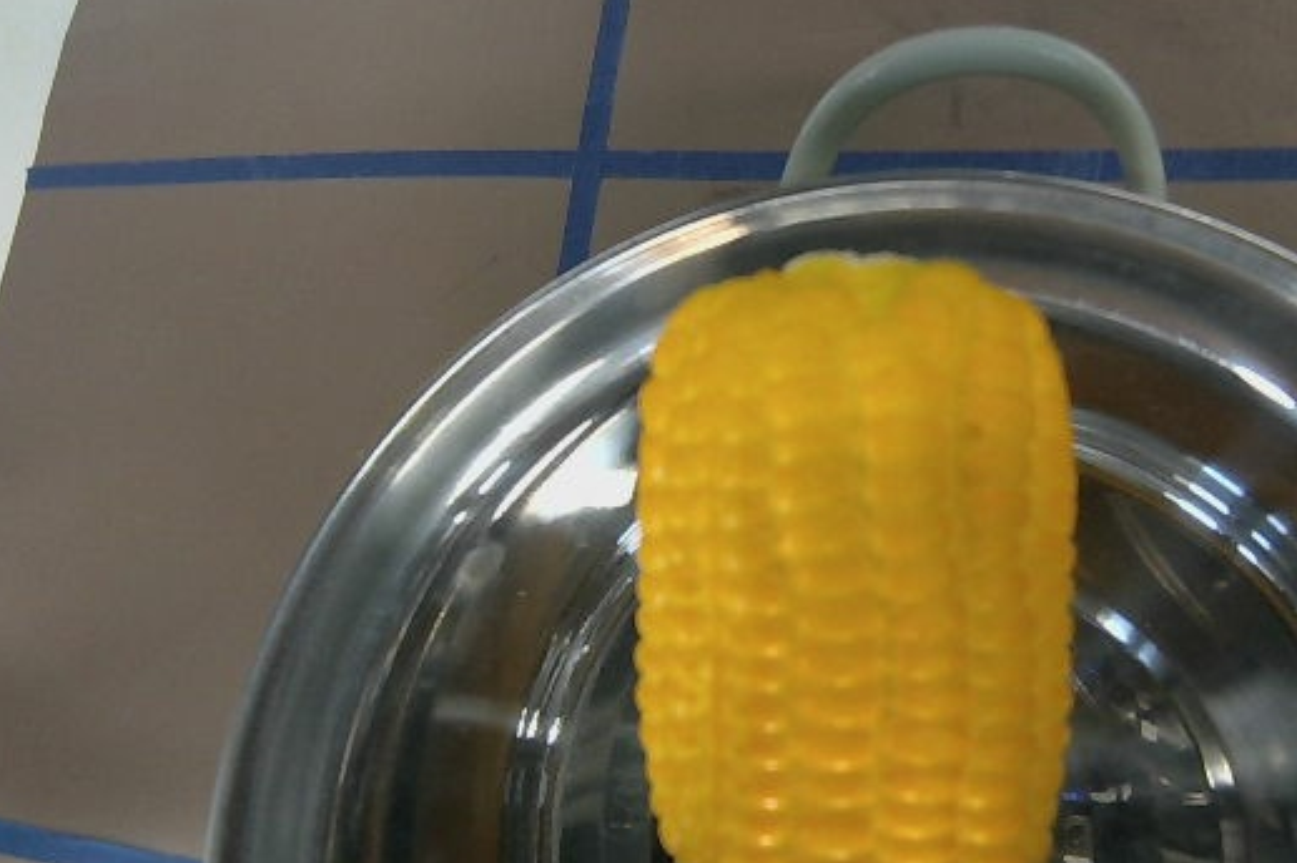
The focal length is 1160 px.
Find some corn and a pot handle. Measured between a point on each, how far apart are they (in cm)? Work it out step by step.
Corn: pixel (856, 485), depth ≈ 11.9 cm
Pot handle: pixel (947, 53), depth ≈ 22.0 cm
Offset across the image ≈ 8.5 cm
Depth offset = 22.0 − 11.9 = 10.1 cm
Straight-line distance = √(offset across the image² + depth offset²) = √(8.5² + 10.1²) = 13.2 cm
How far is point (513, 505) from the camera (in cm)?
23.6
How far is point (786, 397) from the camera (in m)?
0.12
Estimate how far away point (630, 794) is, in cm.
27.6
